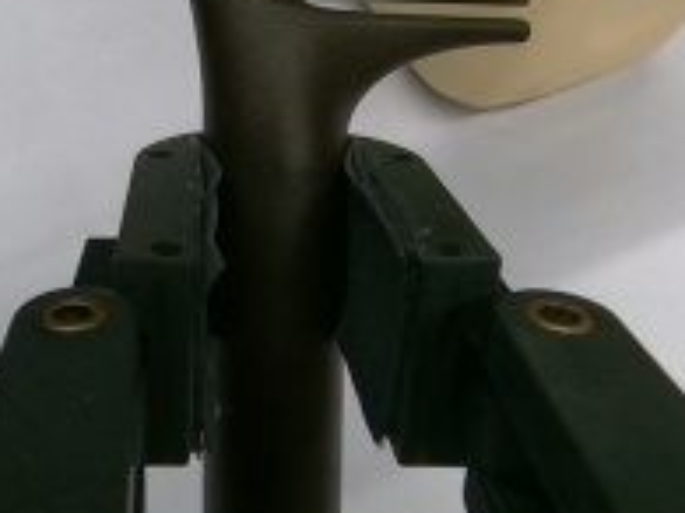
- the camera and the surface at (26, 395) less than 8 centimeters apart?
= Yes
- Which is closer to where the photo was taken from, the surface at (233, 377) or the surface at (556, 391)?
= surface at (556, 391)
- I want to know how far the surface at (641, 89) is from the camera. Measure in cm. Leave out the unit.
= 23.2
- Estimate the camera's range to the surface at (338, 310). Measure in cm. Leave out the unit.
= 9.8
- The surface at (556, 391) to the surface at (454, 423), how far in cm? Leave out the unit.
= 1.9
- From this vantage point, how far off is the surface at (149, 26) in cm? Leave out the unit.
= 21.3
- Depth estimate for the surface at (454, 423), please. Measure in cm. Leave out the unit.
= 8.3
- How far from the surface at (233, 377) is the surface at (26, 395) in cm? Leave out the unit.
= 3.7
